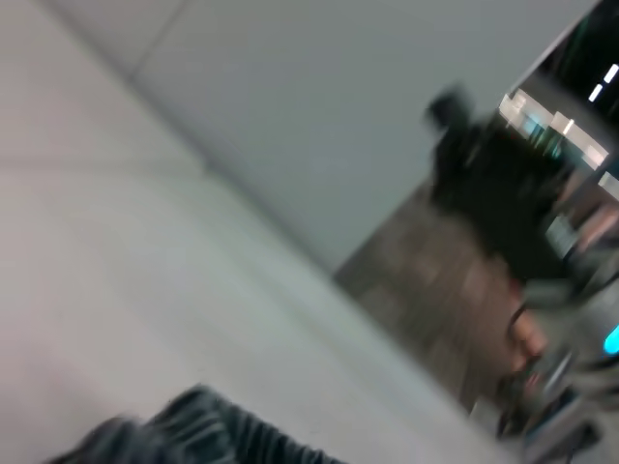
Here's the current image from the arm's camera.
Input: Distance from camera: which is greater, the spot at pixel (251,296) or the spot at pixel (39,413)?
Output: the spot at pixel (251,296)
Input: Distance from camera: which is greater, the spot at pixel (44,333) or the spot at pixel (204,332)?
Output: the spot at pixel (204,332)
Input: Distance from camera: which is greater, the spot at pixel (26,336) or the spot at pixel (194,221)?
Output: the spot at pixel (194,221)
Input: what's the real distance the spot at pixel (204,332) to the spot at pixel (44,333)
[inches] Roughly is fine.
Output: 5 in
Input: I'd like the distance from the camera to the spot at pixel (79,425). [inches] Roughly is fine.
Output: 12 in
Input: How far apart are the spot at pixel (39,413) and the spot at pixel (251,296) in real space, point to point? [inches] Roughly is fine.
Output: 11 in
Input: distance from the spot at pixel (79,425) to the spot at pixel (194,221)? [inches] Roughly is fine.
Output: 12 in
